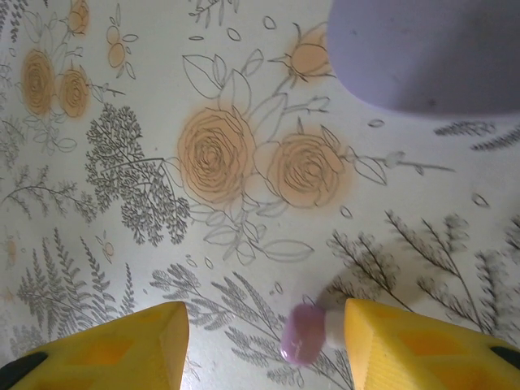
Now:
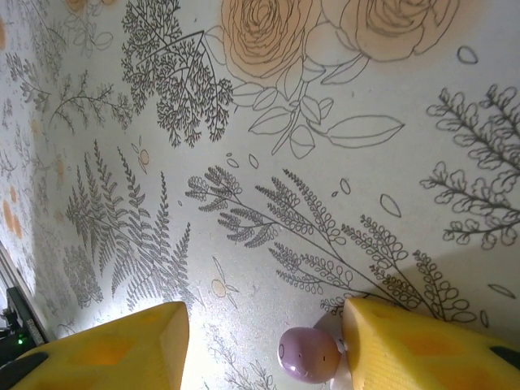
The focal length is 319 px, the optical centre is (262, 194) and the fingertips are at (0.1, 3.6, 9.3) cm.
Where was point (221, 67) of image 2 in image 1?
[179, 188]
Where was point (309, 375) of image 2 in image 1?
out of view
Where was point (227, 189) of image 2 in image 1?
[188, 283]
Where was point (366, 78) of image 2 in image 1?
[286, 215]
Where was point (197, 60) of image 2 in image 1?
[158, 179]
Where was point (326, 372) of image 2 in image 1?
out of view
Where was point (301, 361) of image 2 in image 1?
out of view
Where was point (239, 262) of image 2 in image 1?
[200, 342]
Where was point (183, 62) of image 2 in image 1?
[145, 178]
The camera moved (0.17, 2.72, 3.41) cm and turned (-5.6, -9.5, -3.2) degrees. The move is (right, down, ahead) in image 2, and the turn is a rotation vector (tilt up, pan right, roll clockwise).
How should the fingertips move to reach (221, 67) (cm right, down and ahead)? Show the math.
In image 1: (179, 188)
Lens distortion: small
Corrected for the turn = (179, 188) rotated by (5.6, 9.5, 3.2) degrees = (235, 154)
Shift in y = 154 − 67 = 87 px
Pixels from centre = 154 − 194 = -40 px
Depth = (focal length × move down − pixels from centre × move ahead) / shift = (319 × 2.72 − (-40) × 3.41) / 87 = (867.68 − (-136.4)) / 87 = 1004.08 / 87 = 11.5 cm
Right of the camera = (x − centre x) × depth / focal length = (221 − 262) × 11.5 / 319 = -1.5 cm
Down from the camera = (y − centre y) × depth / focal length = (67 − 194) × 11.5 / 319 = -4.6 cm
From the fingertips = (right, down, depth) − fingertips = (-1.5, -4.6, 11.5) − (0.1, 3.6, 9.3) = (-1.6, -8.2, 2.2) cm
Would closing now pinch that exact spot? no
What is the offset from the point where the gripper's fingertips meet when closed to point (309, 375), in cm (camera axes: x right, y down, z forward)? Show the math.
In image 1: out of view, so can't triangulate
Depth by eye ≈ 9.3 cm
Right of the camera = (x − centre x) × depth / focal length = (309 − 262) × 9.3 / 319 = 1.4 cm
Down from the camera = (y − centre y) × depth / focal length = (375 − 194) × 9.3 / 319 = 5.3 cm
From the fingertips = (right, down, depth) − fingertips = (1.4, 5.3, 9.3) − (0.1, 3.6, 9.3) = (1.3, 1.7, 0.0) cm
Would closing now pinch that exact spot? maybe
